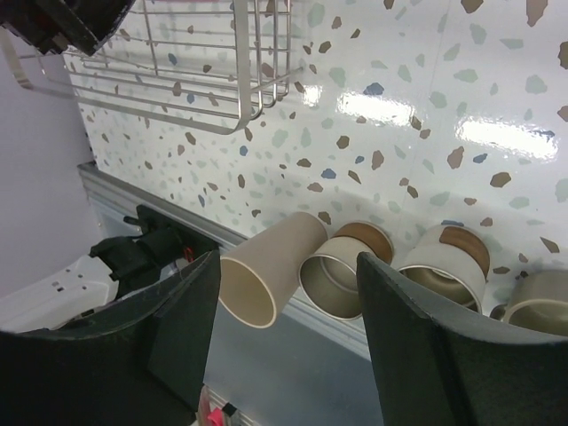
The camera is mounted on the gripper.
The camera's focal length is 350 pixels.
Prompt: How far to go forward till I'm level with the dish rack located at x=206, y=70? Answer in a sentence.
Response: Counting only the direction the gripper points, the dish rack located at x=206, y=70 is ahead of the jaw tips by 31.8 cm.

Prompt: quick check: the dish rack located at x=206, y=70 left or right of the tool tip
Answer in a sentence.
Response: Compared with the jaws, the dish rack located at x=206, y=70 is off to the left.

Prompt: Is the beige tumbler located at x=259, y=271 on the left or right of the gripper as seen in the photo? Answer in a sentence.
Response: The side of the gripper that the beige tumbler located at x=259, y=271 is on is the left.

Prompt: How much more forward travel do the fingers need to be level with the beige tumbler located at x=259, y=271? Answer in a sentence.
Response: Depth-wise, along the approach, the beige tumbler located at x=259, y=271 lies in front of the fingers by 8.8 cm.

